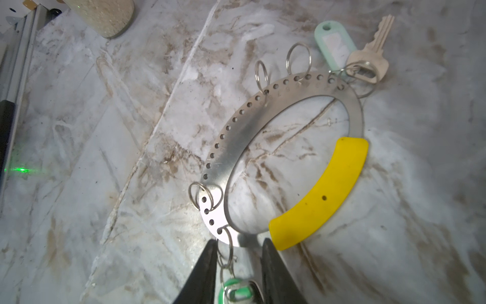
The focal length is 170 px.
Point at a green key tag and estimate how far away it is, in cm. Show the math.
Position in the image: (333, 39)
Endpoints: (321, 51), (349, 36)
Size in the image = sqrt((349 - 321)**2 + (51 - 36)**2) = 32 px
Real size ~ 2.3 cm
Distance = focal length * real size / size in the image = 170 * 2.3 / 32 = 12.2 cm
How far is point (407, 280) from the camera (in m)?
0.09
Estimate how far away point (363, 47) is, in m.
0.12
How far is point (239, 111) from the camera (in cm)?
13.9
